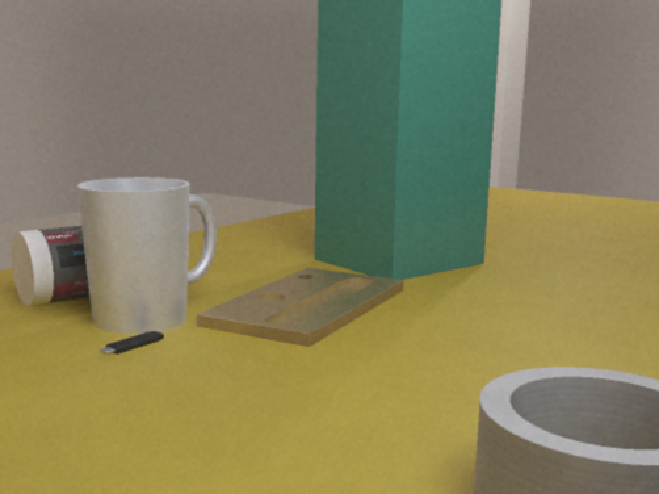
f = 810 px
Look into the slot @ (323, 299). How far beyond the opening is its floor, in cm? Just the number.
0.5

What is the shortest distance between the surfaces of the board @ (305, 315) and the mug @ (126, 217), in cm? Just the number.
1.2

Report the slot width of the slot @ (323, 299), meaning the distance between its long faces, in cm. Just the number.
2.7

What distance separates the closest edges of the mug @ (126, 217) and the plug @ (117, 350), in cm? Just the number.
1.0

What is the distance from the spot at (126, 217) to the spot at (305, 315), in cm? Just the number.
15.3

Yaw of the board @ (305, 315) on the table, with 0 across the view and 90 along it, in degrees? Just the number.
64

